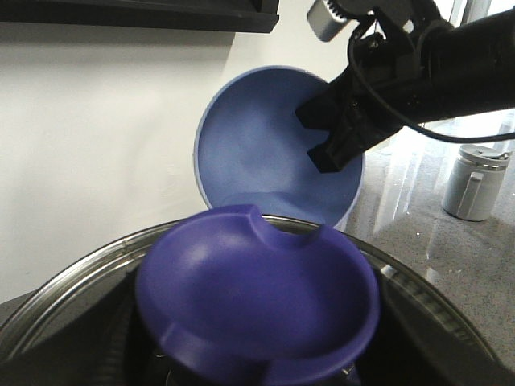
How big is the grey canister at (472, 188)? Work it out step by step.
Actual size ≈ 14.0 cm
Endpoints: (462, 218), (486, 147)
Size in pixels = √((486 − 462)² + (218 − 147)²) = 75 px
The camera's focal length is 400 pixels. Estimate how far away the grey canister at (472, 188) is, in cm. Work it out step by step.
Depth = focal length × actual size ÷ size in pixels = 400 × 14.0 ÷ 75 = 74.7 cm
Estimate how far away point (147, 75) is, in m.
0.465
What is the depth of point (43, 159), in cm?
41.2
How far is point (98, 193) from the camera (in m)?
0.474
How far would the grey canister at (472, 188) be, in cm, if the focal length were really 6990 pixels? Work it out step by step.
Depth = focal length × actual size ÷ size in pixels = 6990 × 14.0 ÷ 75 = 1304.8 cm
